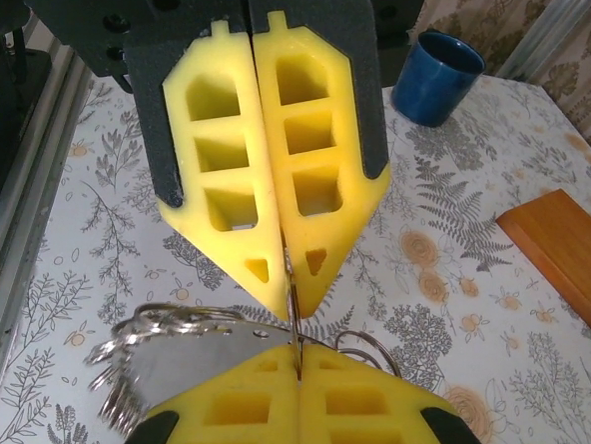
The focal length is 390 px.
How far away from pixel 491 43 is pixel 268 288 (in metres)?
0.788

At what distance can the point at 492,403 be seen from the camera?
301 millimetres

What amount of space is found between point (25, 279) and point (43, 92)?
206 millimetres

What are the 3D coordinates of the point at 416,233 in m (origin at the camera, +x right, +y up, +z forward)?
(0.120, -0.011, 0.388)

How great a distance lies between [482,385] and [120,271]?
293 mm

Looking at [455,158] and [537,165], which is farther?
[537,165]

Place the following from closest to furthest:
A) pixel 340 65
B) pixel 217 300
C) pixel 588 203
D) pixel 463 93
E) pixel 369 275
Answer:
1. pixel 340 65
2. pixel 217 300
3. pixel 369 275
4. pixel 463 93
5. pixel 588 203

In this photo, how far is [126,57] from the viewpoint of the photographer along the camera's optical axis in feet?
0.287

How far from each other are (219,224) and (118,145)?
0.306 metres

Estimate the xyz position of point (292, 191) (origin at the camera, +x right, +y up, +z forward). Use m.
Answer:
(-0.001, 0.007, 0.090)

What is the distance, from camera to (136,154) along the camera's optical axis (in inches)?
13.92

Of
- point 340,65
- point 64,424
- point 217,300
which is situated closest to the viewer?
point 340,65

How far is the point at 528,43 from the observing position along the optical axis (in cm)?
69.9

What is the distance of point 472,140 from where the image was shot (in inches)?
20.46

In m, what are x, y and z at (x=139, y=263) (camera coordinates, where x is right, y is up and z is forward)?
(-0.118, -0.031, 0.292)

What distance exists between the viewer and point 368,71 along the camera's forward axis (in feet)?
0.286

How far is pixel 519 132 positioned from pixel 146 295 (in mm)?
555

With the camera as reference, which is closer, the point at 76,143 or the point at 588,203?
the point at 76,143

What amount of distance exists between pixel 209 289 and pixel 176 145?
22.1cm

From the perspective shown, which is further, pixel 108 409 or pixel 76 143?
pixel 76 143

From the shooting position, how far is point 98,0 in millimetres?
85

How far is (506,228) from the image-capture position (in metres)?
0.422

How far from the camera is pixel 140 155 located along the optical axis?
35.4cm
